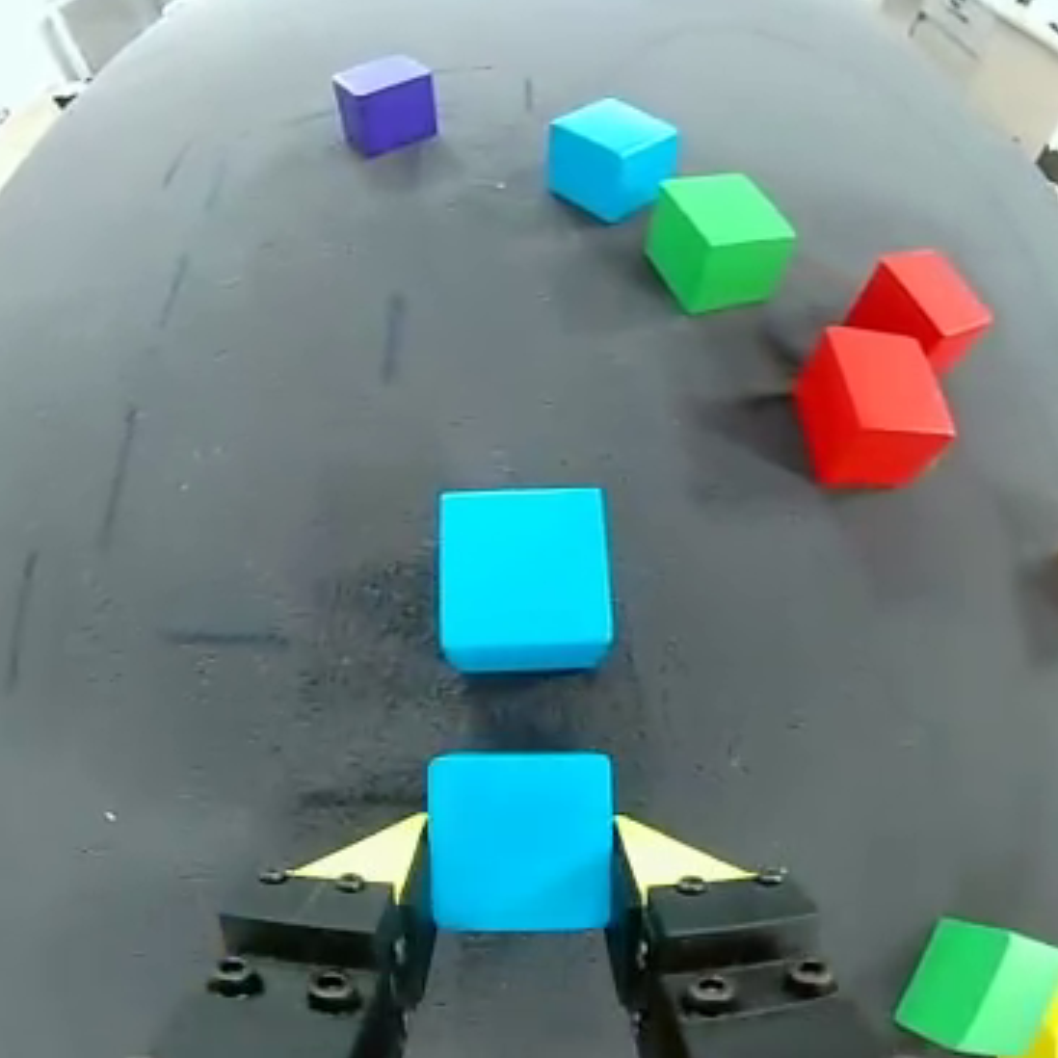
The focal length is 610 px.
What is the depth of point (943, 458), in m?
0.148
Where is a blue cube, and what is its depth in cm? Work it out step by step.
Location: (527, 594)
Edge pixels: (440, 581), (608, 581)
Span in the image = 608 - 440 = 168 px
Physical span ≈ 3.0 cm
Depth = focal length × physical span / span in the image = 610 × 3.0 / 168 = 10.9 cm
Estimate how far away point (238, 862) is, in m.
0.120
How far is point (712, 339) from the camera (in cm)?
15.8
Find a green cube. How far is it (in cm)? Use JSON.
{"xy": [718, 241], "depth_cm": 13.2}
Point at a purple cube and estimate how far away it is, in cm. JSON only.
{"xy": [385, 96], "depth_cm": 16.3}
